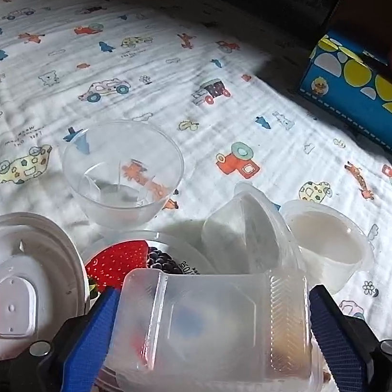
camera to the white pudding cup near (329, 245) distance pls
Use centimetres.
16.0 centimetres.
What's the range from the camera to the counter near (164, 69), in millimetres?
308 millimetres.
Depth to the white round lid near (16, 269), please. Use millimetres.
141 millimetres.
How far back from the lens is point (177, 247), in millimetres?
162 millimetres.
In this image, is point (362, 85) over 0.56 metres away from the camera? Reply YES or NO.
NO.
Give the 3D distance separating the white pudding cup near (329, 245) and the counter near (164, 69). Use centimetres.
25.2 centimetres.
